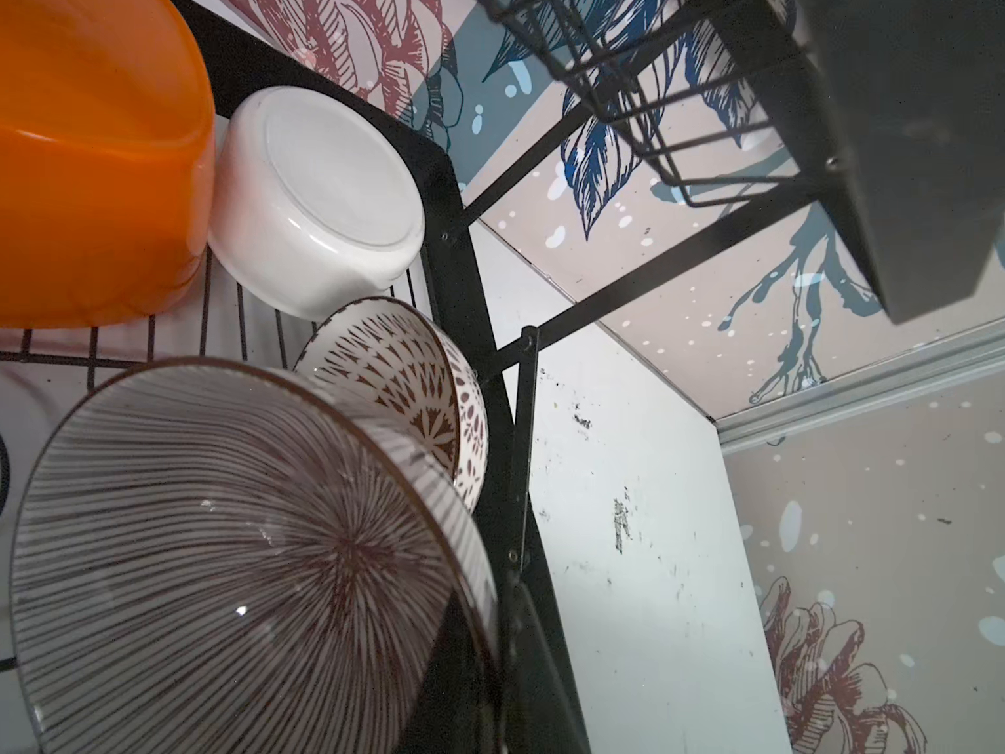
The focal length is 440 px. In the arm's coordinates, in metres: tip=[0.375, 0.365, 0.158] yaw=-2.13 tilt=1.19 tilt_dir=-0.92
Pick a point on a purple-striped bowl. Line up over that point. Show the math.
Purple-striped bowl: at (229, 558)
Going straight down, the gripper lands at: (363, 623)
Offset right in the picture: about -0.035 m
Offset up in the picture: about 0.014 m
Picture right, in the arm's axes = (cos(yaw), sin(yaw)) = (cos(-2.13), sin(-2.13)) = (-0.531, -0.848)
Picture up, in the arm's axes = (-sin(yaw), cos(yaw)) = (0.848, -0.531)
Move = offset right * picture right + offset up * picture up = -0.035 * (-0.531, -0.848) + 0.014 * (0.848, -0.531) = (0.030, 0.022) m
New position = tip + move = (0.375, 0.365) + (0.030, 0.022) = (0.405, 0.387) m
Length of the move = sqrt(0.030^2 + 0.022^2) = 0.037 m
Already lined up (within 0.02 m)? 0.037 >= 0.02, so no
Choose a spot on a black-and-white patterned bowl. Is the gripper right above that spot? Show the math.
Black-and-white patterned bowl: at (408, 369)
Going straight down, the gripper lands at: (363, 623)
Offset right in the picture: about 0.025 m
Offset up in the picture: about 0.104 m
Picture right, in the arm's axes = (cos(yaw), sin(yaw)) = (cos(-2.13), sin(-2.13)) = (-0.531, -0.848)
Picture up, in the arm's axes = (-sin(yaw), cos(yaw)) = (0.848, -0.531)
Move = offset right * picture right + offset up * picture up = 0.025 * (-0.531, -0.848) + 0.104 * (0.848, -0.531) = (0.075, -0.076) m
New position = tip + move = (0.375, 0.365) + (0.075, -0.076) = (0.450, 0.289) m
Length of the move = sqrt(0.075^2 + (-0.076)^2) = 0.107 m
Lined up (within 0.02 m)? 0.107 >= 0.02, so no
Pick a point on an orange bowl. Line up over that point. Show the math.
Orange bowl: at (19, 172)
Going straight down, the gripper lands at: (363, 623)
Offset right in the picture: about -0.114 m
Offset up in the picture: about 0.093 m
Picture right, in the arm's axes = (cos(yaw), sin(yaw)) = (cos(-2.13), sin(-2.13)) = (-0.531, -0.848)
Picture up, in the arm's axes = (-sin(yaw), cos(yaw)) = (0.848, -0.531)
Move = offset right * picture right + offset up * picture up = -0.114 * (-0.531, -0.848) + 0.093 * (0.848, -0.531) = (0.139, 0.047) m
New position = tip + move = (0.375, 0.365) + (0.139, 0.047) = (0.514, 0.412) m
Length of the move = sqrt(0.139^2 + 0.047^2) = 0.147 m
Already lined up (within 0.02 m)? 0.147 >= 0.02, so no
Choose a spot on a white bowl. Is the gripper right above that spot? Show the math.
White bowl: at (326, 200)
Going straight down, the gripper lands at: (363, 623)
Offset right in the picture: about -0.035 m
Offset up in the picture: about 0.158 m
Picture right, in the arm's axes = (cos(yaw), sin(yaw)) = (cos(-2.13), sin(-2.13)) = (-0.531, -0.848)
Picture up, in the arm's axes = (-sin(yaw), cos(yaw)) = (0.848, -0.531)
Move = offset right * picture right + offset up * picture up = -0.035 * (-0.531, -0.848) + 0.158 * (0.848, -0.531) = (0.153, -0.054) m
New position = tip + move = (0.375, 0.365) + (0.153, -0.054) = (0.528, 0.311) m
Length of the move = sqrt(0.153^2 + (-0.054)^2) = 0.162 m
Lined up (within 0.02 m)? 0.162 >= 0.02, so no
